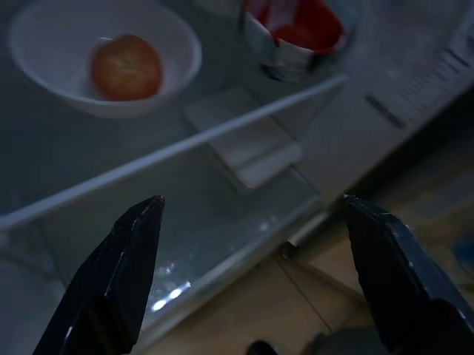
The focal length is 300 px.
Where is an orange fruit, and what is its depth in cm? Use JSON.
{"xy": [126, 67], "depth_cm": 27.0}
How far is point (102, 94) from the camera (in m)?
0.282
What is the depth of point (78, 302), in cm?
6.3
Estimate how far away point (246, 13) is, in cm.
32.3
